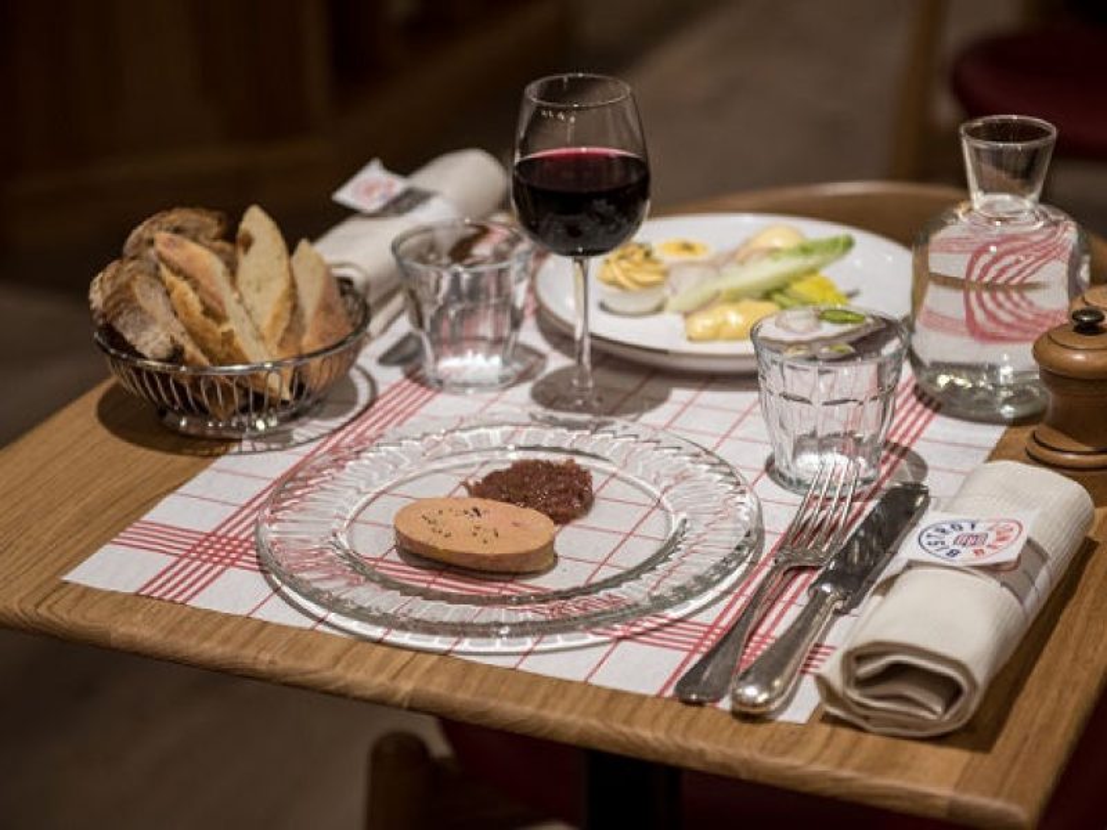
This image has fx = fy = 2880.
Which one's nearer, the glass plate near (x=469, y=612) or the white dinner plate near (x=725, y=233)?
The glass plate.
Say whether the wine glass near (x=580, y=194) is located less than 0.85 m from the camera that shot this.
No.
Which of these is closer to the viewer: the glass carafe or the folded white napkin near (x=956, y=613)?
The folded white napkin.
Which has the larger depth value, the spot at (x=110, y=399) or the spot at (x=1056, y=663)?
The spot at (x=110, y=399).
